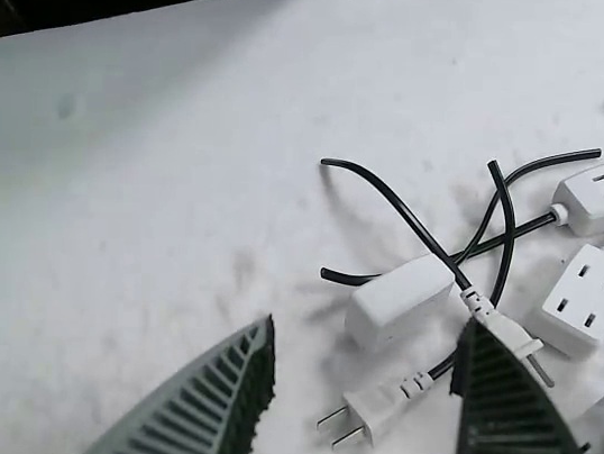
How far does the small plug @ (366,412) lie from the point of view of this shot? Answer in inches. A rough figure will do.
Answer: Somewhere near 8 in.
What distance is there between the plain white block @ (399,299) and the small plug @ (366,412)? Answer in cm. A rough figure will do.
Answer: Somewhere around 4 cm.
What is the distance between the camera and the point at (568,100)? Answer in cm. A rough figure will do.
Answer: I'd say 28 cm.
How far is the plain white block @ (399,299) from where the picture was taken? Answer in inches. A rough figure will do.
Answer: Looks like 8 in.
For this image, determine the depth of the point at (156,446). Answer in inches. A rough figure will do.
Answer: Looks like 3 in.
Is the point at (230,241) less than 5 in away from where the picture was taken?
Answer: Nope.
